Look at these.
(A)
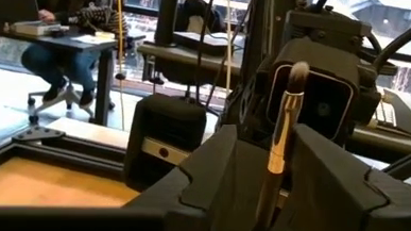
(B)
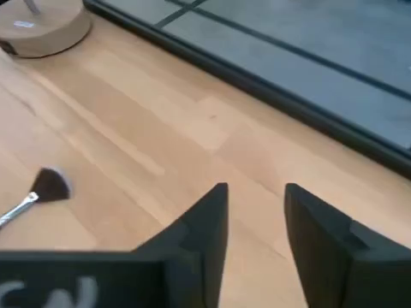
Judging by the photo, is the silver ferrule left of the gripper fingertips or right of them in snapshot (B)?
left
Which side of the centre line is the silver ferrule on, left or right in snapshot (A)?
right
